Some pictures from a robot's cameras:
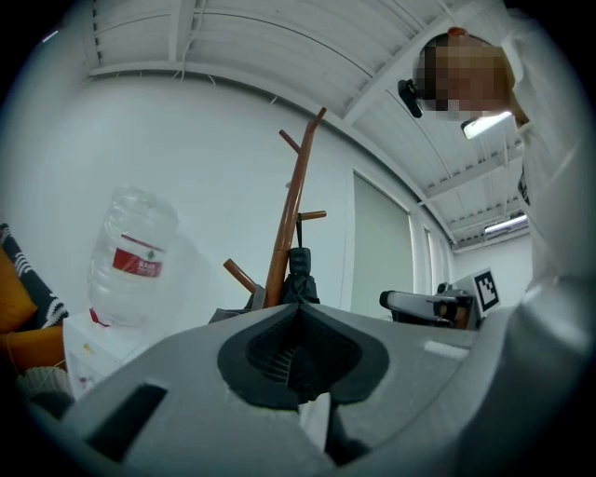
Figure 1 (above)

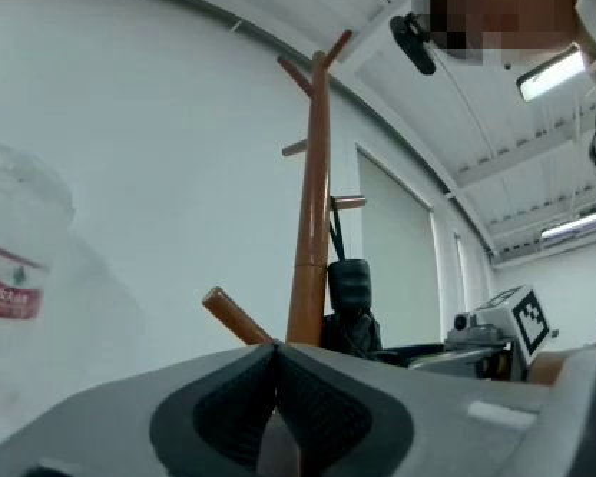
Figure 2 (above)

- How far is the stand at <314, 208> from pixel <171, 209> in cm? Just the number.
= 51.4
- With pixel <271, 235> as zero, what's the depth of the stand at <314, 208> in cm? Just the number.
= -52.5
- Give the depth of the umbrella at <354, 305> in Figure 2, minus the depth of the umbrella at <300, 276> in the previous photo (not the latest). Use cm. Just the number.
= -5.1
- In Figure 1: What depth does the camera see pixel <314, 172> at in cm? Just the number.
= 104.4
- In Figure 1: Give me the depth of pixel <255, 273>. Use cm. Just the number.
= 66.6
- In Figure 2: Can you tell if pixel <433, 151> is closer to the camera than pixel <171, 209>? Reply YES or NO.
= NO
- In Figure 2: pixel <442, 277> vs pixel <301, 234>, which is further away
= pixel <442, 277>
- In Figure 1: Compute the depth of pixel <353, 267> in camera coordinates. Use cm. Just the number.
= 94.2
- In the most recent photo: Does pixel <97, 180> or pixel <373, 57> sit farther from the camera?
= pixel <373, 57>
